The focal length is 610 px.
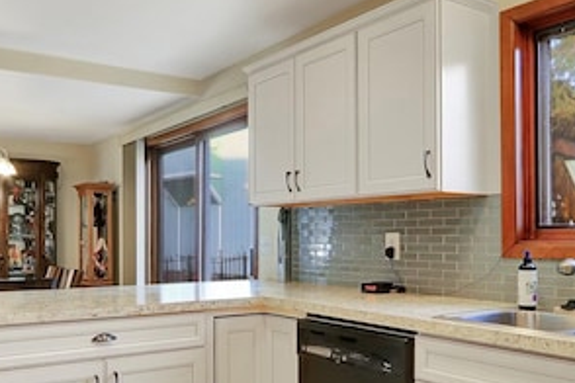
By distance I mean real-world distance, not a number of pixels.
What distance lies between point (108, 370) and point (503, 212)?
1718mm

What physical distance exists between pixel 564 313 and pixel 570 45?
1.06 metres

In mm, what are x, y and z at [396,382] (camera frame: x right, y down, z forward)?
(366, 649, 2004)

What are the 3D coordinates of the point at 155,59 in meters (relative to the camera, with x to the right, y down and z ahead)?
(-0.91, -0.89, 4.28)

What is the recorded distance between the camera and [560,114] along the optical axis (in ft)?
8.27

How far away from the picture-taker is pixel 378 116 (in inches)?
106

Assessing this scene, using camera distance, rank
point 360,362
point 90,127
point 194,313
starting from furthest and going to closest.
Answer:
point 90,127 → point 194,313 → point 360,362

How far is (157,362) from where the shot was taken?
240cm

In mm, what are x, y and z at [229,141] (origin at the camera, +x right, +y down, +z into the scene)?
(-445, -360, 4698)

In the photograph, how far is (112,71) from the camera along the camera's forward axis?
14.5ft

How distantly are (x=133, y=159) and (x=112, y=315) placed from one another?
410 centimetres

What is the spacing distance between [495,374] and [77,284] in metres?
4.60

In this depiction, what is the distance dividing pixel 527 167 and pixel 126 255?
14.8ft

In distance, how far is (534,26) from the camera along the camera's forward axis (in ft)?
8.51

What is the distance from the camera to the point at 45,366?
2133mm

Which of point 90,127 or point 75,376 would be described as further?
point 90,127

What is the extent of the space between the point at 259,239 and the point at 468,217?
5.49 ft

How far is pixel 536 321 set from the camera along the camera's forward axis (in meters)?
2.12

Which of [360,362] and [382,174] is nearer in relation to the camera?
[360,362]

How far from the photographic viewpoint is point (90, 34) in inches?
147

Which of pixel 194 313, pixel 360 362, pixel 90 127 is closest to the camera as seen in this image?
pixel 360 362

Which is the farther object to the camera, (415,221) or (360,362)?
(415,221)

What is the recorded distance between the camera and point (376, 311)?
2157 mm
